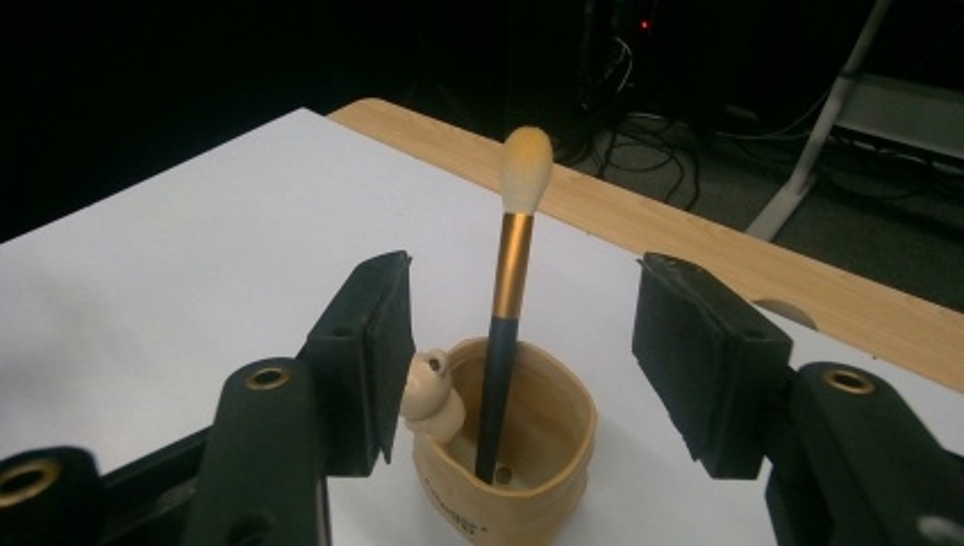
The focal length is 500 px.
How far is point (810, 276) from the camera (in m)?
0.374
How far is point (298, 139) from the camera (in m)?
0.541
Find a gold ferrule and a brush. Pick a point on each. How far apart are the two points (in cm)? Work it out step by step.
Gold ferrule: pixel (517, 221), depth ≈ 21.1 cm
Brush: pixel (526, 153), depth ≈ 20.6 cm
Offset in the image plane ≈ 2.8 cm
Depth offset = 21.1 − 20.6 = 0.5 cm
Distance = √(offset in the image plane² + depth offset²) = √(2.8² + 0.5²) = 2.8 cm
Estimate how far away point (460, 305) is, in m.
0.350
